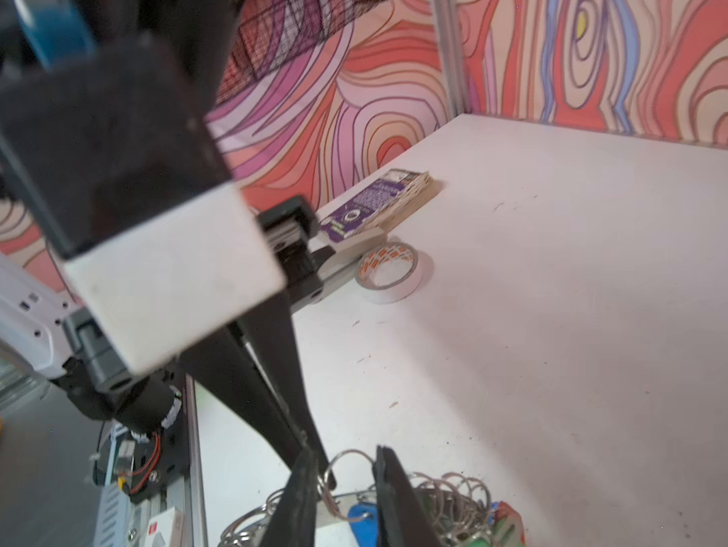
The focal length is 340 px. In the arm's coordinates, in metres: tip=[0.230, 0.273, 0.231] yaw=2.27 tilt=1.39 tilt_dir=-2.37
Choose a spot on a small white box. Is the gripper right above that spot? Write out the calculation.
Small white box: at (164, 532)
Going straight down, the gripper lands at: (337, 467)
Offset right in the image ≈ -0.260 m
Offset up in the image ≈ 0.073 m, ignoring height (the point only appears below the landing spot because of the viewpoint)
Image right, in the arm's axes = (cos(yaw), sin(yaw)) = (cos(2.27), sin(2.27)) = (-0.644, 0.765)
Image up, in the arm's axes = (-sin(yaw), cos(yaw)) = (-0.765, -0.644)
Move = offset right · image right + offset up · image up = -0.260 · (-0.644, 0.765) + 0.073 · (-0.765, -0.644) = (0.112, -0.246) m
Goal = tip + move = (0.230, 0.273) + (0.112, -0.246) = (0.342, 0.027) m
Length of the move = √(0.112² + (-0.246)²) = 0.270 m
Lined up (within 0.02 m)? 0.270 ≥ 0.02, so no
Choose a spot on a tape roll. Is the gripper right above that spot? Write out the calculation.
Tape roll: at (388, 274)
Going straight down, the gripper lands at: (337, 467)
Offset right in the image ≈ -0.001 m
Offset up in the image ≈ 0.322 m
Image right, in the arm's axes = (cos(yaw), sin(yaw)) = (cos(2.27), sin(2.27)) = (-0.644, 0.765)
Image up, in the arm's axes = (-sin(yaw), cos(yaw)) = (-0.765, -0.644)
Move = offset right · image right + offset up · image up = -0.001 · (-0.644, 0.765) + 0.322 · (-0.765, -0.644) = (-0.246, -0.208) m
Goal = tip + move = (0.230, 0.273) + (-0.246, -0.208) = (-0.016, 0.065) m
Length of the move = √((-0.246)² + (-0.208)²) = 0.322 m
Lined up (within 0.02 m)? 0.322 ≥ 0.02, so no
